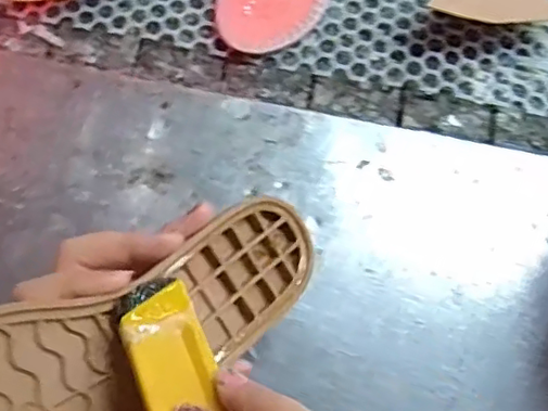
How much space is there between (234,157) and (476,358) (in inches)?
7.64

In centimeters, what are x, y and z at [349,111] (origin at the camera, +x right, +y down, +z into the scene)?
(5.4, -6.9, 47.0)

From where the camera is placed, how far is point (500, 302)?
1.345 feet

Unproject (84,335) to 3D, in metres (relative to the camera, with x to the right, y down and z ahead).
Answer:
(-0.077, 0.053, 0.257)

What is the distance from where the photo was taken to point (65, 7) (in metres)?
0.474

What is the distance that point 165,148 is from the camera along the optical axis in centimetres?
42.3

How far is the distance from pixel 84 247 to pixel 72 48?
0.793 feet

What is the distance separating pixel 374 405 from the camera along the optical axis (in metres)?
0.383

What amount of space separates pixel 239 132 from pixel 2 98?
0.532 ft

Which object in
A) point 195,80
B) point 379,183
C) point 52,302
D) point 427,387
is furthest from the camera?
point 195,80

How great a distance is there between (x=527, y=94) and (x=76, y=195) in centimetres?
33.2

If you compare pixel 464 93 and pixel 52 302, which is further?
pixel 464 93

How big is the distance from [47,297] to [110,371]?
4.0 centimetres

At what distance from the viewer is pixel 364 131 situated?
0.439 metres

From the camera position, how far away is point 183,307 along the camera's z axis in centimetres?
27.2

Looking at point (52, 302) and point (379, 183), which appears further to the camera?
point (379, 183)

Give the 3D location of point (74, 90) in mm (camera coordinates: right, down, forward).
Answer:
(-137, -79, 427)

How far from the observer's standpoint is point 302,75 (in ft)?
1.568

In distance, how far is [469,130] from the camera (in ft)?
1.564

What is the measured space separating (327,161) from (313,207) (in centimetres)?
3.6

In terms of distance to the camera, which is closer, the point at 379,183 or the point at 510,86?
the point at 379,183

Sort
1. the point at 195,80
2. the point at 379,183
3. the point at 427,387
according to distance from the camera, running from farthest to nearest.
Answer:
the point at 195,80, the point at 379,183, the point at 427,387

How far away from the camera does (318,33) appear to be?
0.485 metres
